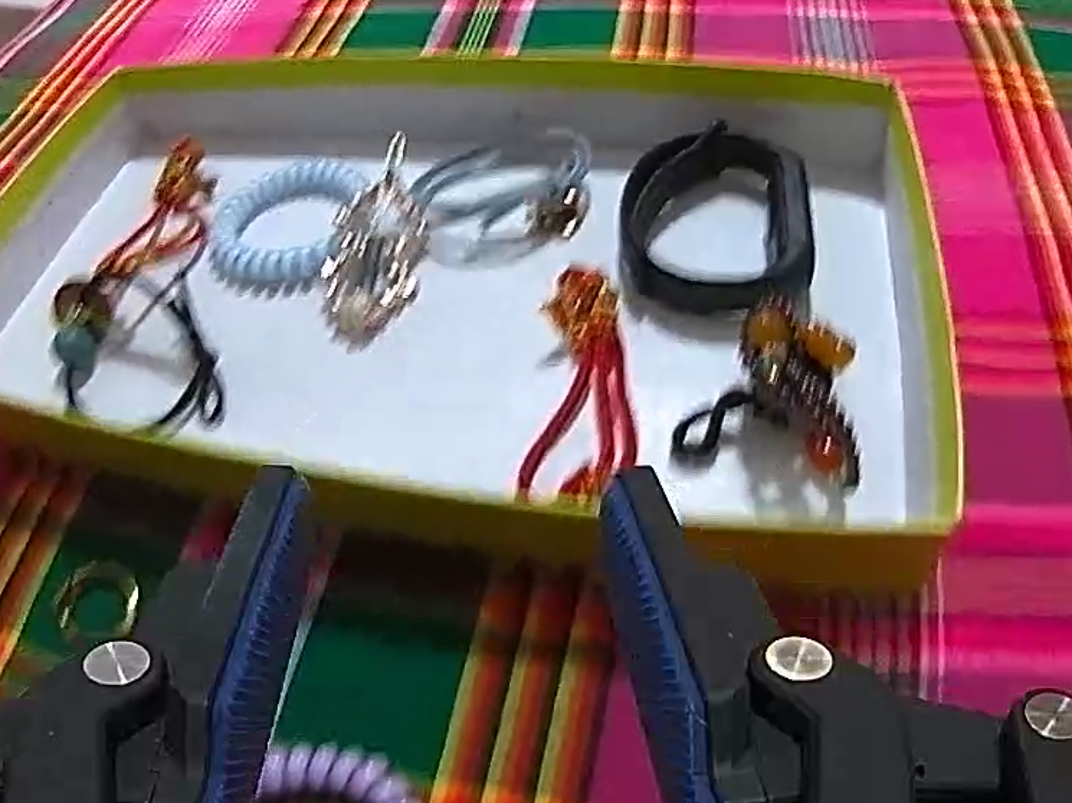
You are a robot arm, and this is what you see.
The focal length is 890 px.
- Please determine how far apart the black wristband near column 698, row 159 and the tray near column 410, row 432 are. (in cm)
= 11.7
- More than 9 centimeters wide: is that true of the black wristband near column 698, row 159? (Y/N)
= N
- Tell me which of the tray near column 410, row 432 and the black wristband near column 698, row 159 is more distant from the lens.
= black wristband
